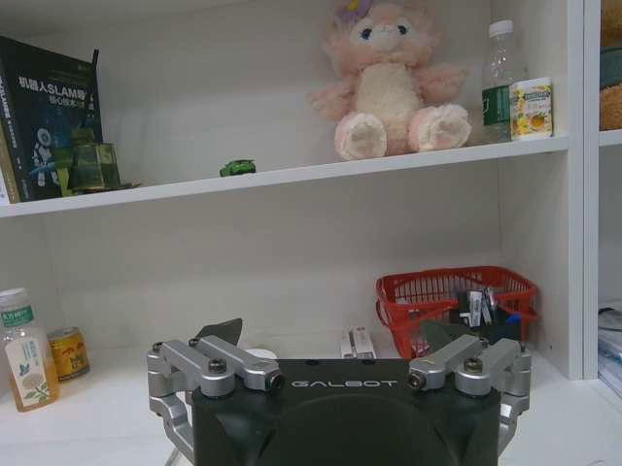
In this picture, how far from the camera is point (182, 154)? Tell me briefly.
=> About 776 millimetres from the camera.
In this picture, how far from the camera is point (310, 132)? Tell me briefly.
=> About 744 millimetres from the camera.
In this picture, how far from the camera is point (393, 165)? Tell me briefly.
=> About 511 millimetres from the camera.
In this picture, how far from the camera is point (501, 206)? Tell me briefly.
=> About 729 millimetres from the camera.
